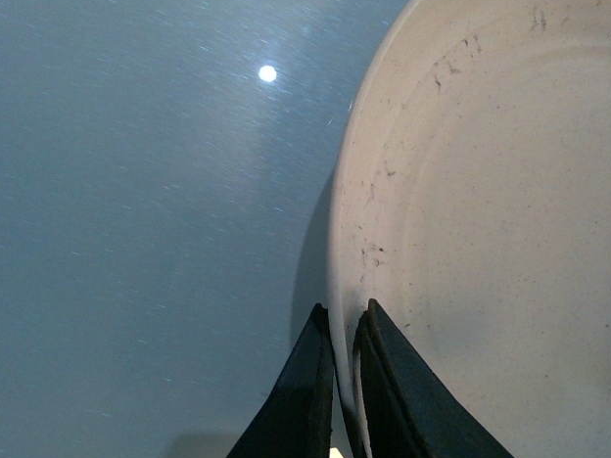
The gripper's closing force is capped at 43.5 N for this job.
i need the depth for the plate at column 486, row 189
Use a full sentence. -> From the lens, the plate at column 486, row 189 is about 12.2 centimeters away.
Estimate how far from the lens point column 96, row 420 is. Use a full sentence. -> Looking through the camera, point column 96, row 420 is about 11.5 centimeters away.
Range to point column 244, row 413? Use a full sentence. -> The z-distance from the camera to point column 244, row 413 is 12.2 centimeters.
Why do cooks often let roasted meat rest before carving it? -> Resting helps the meat keep more of its juices when it is cut.
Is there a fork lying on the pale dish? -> No, there is no fork on it.
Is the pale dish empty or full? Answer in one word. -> Empty
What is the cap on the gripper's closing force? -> 43.5 N
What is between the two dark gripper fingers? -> The rim of the plate
